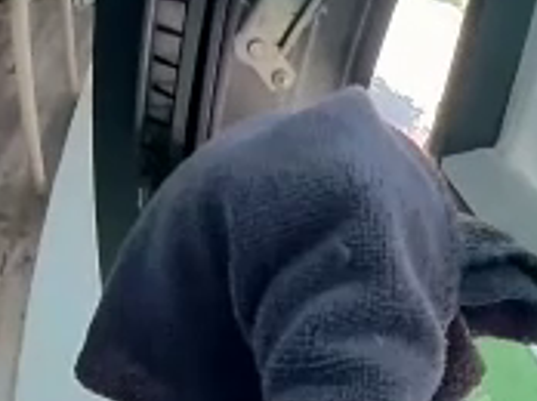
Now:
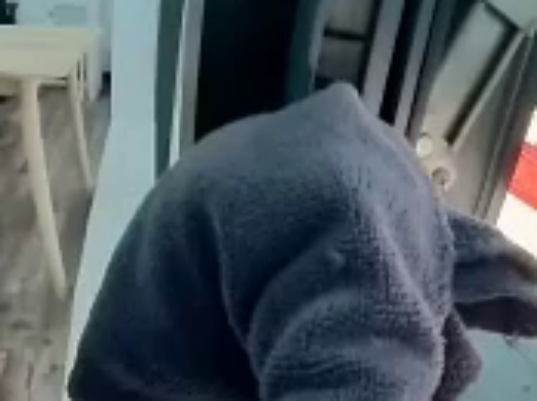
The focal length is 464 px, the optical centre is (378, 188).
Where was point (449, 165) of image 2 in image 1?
[286, 65]
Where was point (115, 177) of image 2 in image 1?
hidden
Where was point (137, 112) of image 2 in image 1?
hidden
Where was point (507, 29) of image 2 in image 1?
out of view
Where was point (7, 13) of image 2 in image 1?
out of view
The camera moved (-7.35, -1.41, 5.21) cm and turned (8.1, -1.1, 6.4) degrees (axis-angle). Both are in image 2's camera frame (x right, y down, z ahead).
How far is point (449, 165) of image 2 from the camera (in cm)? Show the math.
In image 1: (286, 65)
Lens distortion: small
Corrected for the turn = (286, 65) rotated by (-8.1, 1.1, -6.4) degrees = (288, 143)
Shift in x = 288 − 449 = -161 px
Pixels from centre = 288 − 378 = -90 px
Depth = (focal length × move right − pixels from centre × move ahead) / shift = (464 × (-7.35) − (-90) × 5.21) / (-161) = (-3410.4 − (-468.9)) / (-161) = -2941.5 / (-161) = 18.3 cm
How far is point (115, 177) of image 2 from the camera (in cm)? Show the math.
In image 1: hidden, so can't triangulate
Depth by eye ≈ 179.9 cm
